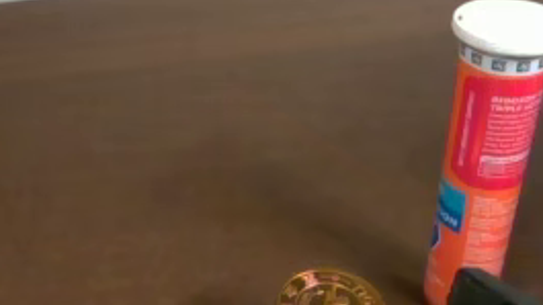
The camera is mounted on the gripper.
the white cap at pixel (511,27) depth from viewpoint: 9 inches.
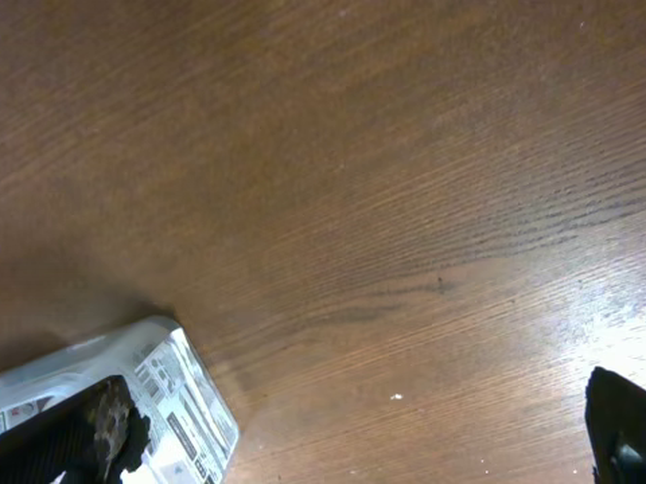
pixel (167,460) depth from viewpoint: 9 inches.
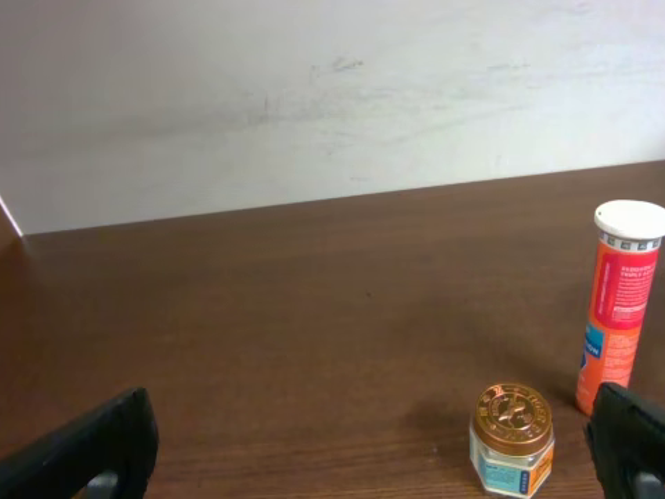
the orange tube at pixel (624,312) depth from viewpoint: 9 inches.
